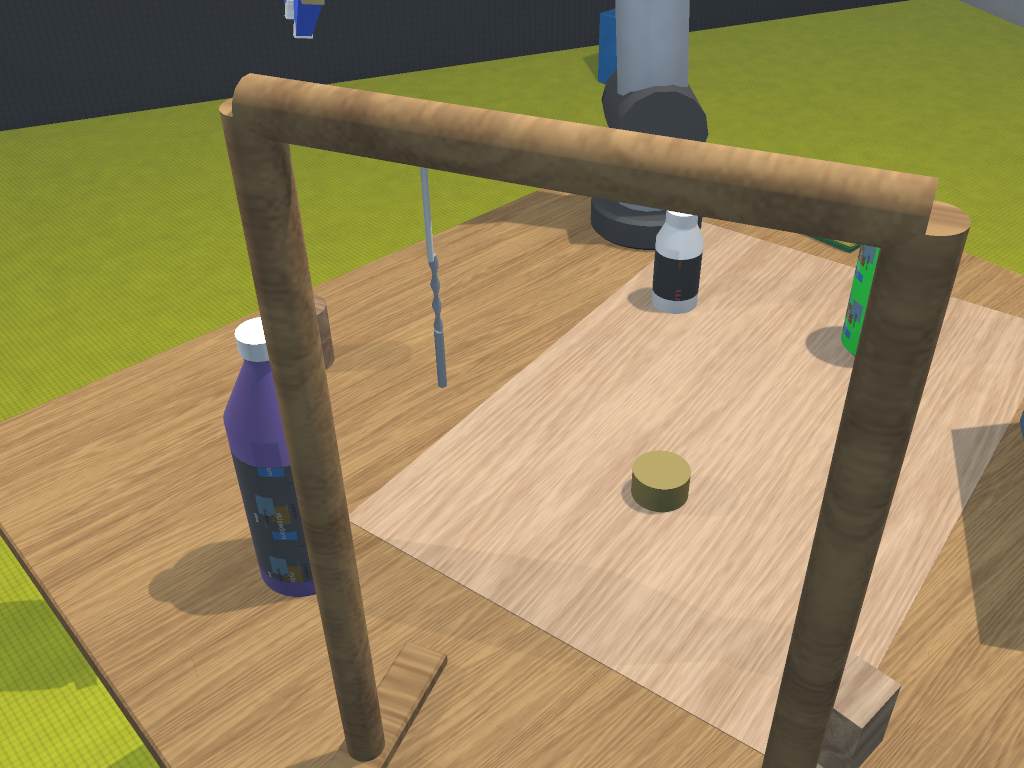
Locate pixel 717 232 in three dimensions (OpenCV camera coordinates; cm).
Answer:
(22.8, -16.8, 113.4)

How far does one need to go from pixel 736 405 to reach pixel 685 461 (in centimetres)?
11.9

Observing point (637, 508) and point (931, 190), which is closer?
point (931, 190)

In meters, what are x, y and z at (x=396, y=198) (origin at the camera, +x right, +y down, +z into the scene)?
(-0.356, -0.572, 3.152)

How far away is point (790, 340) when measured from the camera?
966 millimetres

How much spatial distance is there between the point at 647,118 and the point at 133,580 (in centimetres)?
64.2

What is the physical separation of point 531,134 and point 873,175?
0.345 ft

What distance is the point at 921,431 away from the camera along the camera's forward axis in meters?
0.858

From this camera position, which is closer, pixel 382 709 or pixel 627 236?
pixel 382 709

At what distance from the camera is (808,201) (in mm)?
299

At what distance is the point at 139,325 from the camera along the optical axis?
2616 mm

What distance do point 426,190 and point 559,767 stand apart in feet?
1.303

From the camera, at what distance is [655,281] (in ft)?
3.284

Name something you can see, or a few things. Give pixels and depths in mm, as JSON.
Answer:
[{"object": "cap", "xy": [660, 481], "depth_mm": 779}, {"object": "block", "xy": [858, 715], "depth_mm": 578}]

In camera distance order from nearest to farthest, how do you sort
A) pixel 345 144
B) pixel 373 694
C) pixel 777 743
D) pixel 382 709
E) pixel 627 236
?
pixel 345 144 < pixel 777 743 < pixel 373 694 < pixel 382 709 < pixel 627 236

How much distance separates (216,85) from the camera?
12.414ft

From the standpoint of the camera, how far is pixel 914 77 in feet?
12.684

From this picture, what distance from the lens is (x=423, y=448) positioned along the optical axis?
0.853 metres
